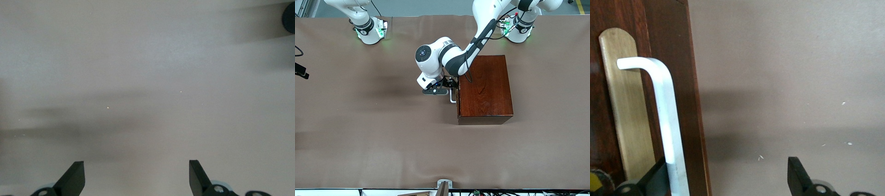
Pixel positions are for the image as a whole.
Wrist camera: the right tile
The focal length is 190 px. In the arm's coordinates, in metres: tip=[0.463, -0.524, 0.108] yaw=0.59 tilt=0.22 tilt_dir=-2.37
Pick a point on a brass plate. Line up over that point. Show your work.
Brass plate: pixel (623, 112)
Spot straight below the gripper: (753, 127)
Offset right in the image ≈ -0.066 m
Offset up in the image ≈ 0.055 m
Image right, in the arm's axes = (cos(yaw), sin(yaw)) = (cos(0.59), sin(0.59)) = (0.831, 0.556)
Image up, in the arm's axes = (-sin(yaw), cos(yaw)) = (-0.556, 0.831)
Move = offset right × image right + offset up × image up = -0.066 × (0.831, 0.556) + 0.055 × (-0.556, 0.831) = (-0.085, 0.009) m
New position = tip + move = (0.463, -0.524) + (-0.085, 0.009) = (0.378, -0.515) m
Distance to move = √((-0.085)² + 0.009²) = 0.085 m
Already lined up (within 0.02 m)? 0.085 ≥ 0.02, so no
